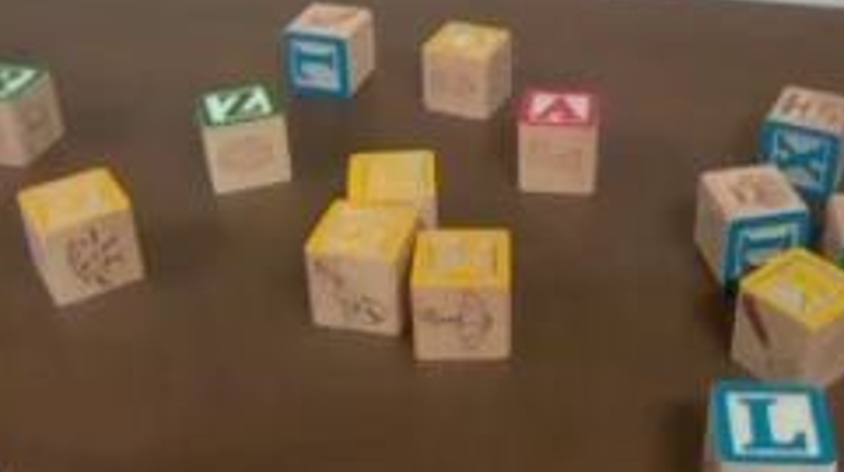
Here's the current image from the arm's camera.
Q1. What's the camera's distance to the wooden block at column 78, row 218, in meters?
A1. 0.377m

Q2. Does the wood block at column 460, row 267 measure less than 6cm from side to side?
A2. yes

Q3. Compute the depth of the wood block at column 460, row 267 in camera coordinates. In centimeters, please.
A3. 35.8cm

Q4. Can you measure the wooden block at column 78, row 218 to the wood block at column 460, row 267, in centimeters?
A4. 13.1cm

